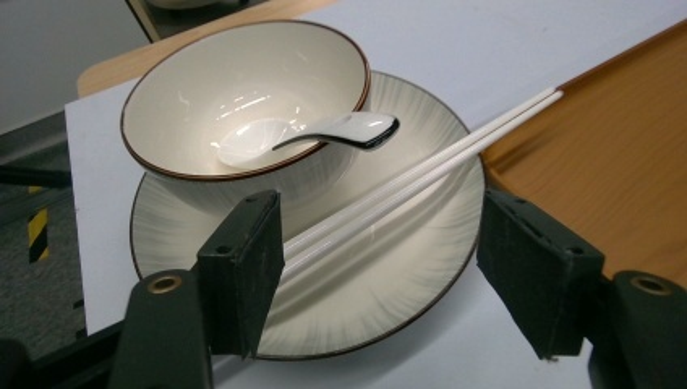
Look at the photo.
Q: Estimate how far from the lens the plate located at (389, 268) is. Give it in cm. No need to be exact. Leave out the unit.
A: 17
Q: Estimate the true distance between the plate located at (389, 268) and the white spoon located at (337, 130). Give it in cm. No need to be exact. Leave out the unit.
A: 8
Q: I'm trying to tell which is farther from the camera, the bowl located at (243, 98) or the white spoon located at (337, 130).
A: bowl
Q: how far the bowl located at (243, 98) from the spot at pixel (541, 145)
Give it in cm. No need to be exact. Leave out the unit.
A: 18
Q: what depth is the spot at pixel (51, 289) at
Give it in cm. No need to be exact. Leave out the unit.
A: 84
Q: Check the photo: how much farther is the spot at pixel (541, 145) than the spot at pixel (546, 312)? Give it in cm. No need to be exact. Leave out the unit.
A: 14
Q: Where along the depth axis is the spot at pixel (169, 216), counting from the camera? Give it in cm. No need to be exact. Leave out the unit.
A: 19
